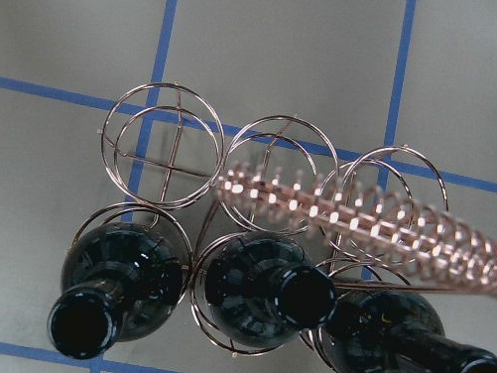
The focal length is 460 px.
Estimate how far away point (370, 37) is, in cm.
46.0
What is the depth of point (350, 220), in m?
0.128
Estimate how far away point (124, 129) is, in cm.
43.0
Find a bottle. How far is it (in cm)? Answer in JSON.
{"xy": [91, 310], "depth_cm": 17.7}
